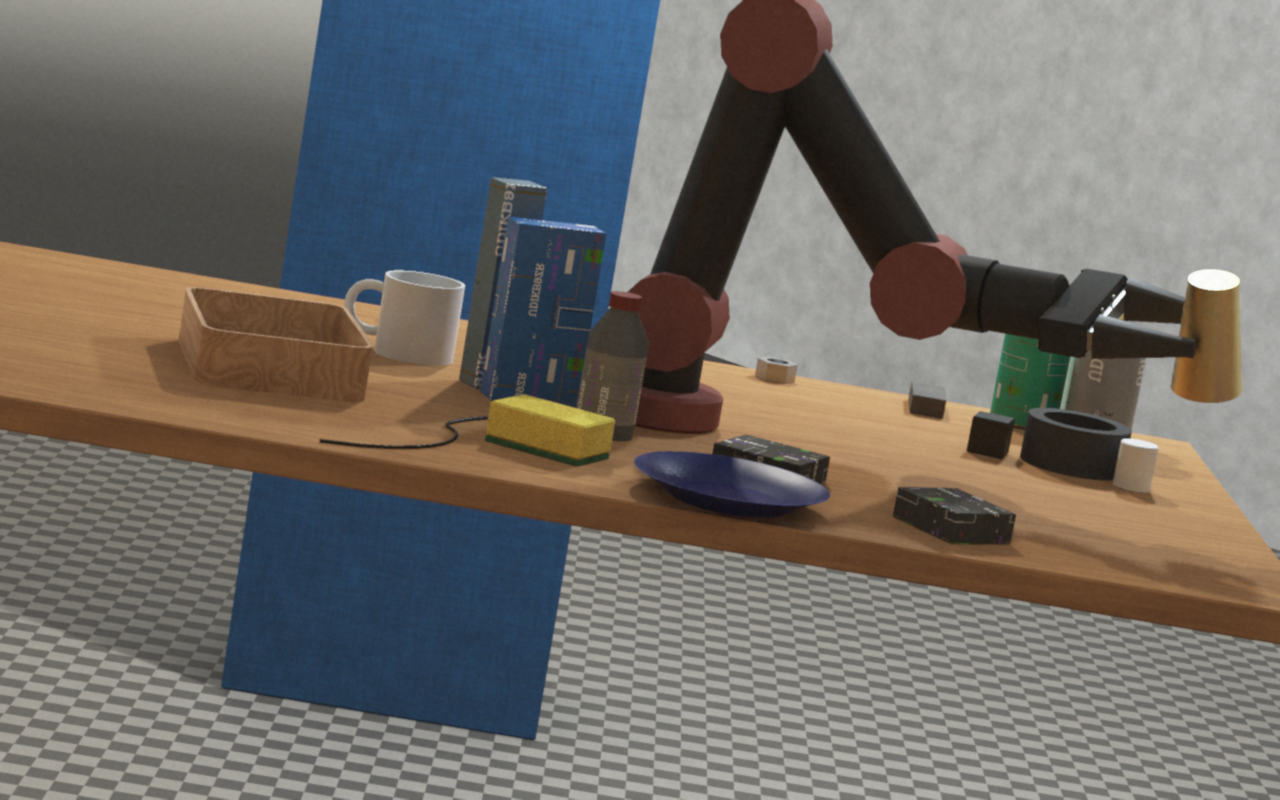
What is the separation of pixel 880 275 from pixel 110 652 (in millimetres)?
2001

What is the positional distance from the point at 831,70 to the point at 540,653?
69.10 inches

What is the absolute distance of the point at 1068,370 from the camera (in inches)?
133.57

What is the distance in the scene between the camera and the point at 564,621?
5254 millimetres

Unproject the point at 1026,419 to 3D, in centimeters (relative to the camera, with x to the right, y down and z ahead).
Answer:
(41.5, 2.1, 333.1)

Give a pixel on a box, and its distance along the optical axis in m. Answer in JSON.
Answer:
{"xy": [542, 310], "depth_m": 3.007}

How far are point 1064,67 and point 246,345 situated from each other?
15.097 ft

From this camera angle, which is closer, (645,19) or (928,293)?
(928,293)

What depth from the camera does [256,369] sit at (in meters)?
2.87

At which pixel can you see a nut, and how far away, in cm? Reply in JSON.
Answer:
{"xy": [776, 370], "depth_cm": 336.3}

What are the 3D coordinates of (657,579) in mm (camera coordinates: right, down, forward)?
(32, 327, 5641)

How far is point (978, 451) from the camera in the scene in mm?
3161

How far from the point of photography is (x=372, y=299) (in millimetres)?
4455

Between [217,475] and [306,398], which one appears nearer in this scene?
[306,398]

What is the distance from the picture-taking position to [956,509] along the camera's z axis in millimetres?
2745

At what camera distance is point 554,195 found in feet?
14.51

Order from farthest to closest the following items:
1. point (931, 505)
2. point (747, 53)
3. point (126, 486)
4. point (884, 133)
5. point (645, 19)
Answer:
point (884, 133), point (126, 486), point (645, 19), point (747, 53), point (931, 505)

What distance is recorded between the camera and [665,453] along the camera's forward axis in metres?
2.81

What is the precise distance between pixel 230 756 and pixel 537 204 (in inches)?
58.85
